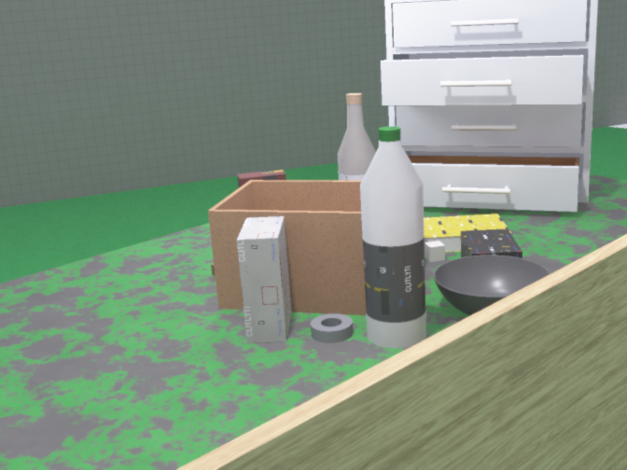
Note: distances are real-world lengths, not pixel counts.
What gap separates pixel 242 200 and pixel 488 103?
1.951 feet

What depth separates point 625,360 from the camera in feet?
3.043

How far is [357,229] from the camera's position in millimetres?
1175

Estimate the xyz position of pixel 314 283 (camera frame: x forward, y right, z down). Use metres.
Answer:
(1.224, 0.002, 0.078)

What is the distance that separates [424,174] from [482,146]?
17.5 centimetres

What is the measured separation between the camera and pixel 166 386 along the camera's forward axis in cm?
104.0

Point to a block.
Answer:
[435,251]

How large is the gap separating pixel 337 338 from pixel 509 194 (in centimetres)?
69.7

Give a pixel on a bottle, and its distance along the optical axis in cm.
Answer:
(393, 246), 105.5 cm

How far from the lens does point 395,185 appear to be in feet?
3.386

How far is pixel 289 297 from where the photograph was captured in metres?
1.225

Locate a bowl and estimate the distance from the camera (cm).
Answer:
(484, 280), 126.6 cm

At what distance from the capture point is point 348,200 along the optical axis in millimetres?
1369

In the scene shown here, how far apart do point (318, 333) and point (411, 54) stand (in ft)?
3.358

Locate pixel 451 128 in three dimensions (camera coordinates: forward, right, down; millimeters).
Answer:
(1773, 319, -248)

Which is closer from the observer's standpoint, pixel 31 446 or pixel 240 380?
pixel 31 446

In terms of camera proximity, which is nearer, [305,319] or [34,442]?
[34,442]

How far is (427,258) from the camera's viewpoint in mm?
1442

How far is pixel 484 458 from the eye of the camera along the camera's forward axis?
0.745 metres
